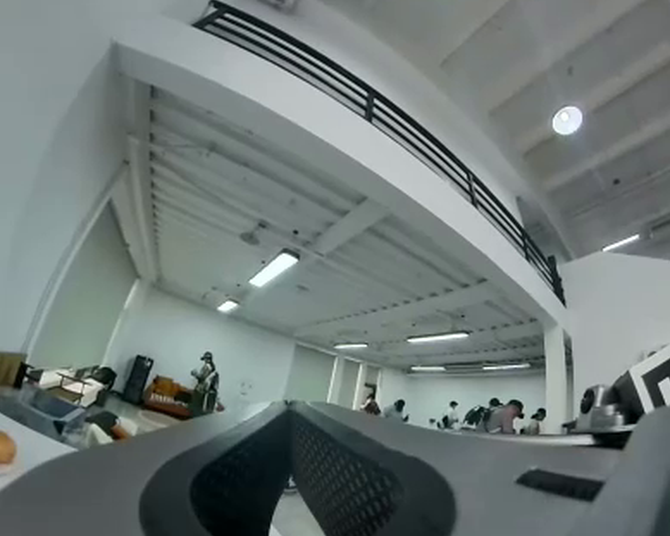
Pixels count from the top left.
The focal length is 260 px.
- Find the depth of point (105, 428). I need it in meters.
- Its depth is about 1.80 metres.
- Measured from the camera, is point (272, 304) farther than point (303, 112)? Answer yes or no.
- Yes.
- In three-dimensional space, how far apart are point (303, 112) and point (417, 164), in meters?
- Roughly 0.95 metres in a straight line.
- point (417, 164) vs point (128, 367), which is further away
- Point (128, 367) sits farther back.
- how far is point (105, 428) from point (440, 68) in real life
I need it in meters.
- Roughly 6.28 metres in a straight line.
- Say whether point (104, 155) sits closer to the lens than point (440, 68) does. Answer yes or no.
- Yes.
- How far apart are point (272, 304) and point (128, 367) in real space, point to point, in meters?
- Estimated: 3.54 metres.
